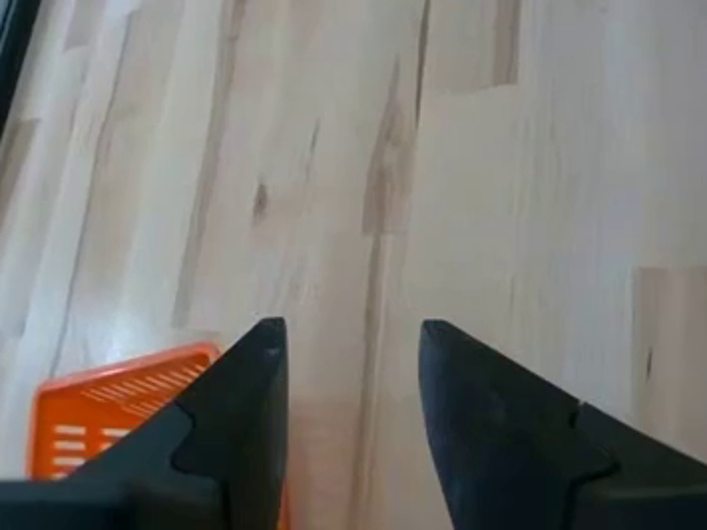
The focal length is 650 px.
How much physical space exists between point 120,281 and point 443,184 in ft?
0.647

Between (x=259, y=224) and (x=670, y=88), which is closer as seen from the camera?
(x=670, y=88)

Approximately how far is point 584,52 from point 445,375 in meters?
0.211

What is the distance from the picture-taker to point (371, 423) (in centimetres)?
26.4

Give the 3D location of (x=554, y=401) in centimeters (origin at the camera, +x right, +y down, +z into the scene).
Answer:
(2.3, 1.6, 7.8)

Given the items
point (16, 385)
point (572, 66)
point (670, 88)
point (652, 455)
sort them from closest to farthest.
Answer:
point (652, 455) → point (670, 88) → point (572, 66) → point (16, 385)

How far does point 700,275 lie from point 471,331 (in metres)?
0.079

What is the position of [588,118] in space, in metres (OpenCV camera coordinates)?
(0.089, -0.056, 0.253)

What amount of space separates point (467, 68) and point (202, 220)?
0.156 m

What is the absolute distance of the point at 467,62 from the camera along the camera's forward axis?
286mm

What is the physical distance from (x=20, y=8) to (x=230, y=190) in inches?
12.27

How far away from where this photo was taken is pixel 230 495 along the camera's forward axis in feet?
0.198

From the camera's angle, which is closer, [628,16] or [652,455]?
[652,455]

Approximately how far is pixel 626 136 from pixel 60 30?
42.3cm

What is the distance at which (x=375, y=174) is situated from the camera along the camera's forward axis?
295mm

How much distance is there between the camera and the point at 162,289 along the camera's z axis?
0.343m

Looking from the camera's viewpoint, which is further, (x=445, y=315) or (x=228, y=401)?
(x=445, y=315)

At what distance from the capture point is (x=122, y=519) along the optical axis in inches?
1.36

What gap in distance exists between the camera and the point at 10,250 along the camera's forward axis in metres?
0.427

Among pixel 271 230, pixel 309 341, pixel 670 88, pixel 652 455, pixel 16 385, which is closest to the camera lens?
pixel 652 455

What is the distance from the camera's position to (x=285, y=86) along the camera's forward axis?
338 millimetres

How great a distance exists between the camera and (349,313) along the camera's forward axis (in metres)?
0.282

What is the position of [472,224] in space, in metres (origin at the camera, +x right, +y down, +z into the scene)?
(0.047, -0.017, 0.264)
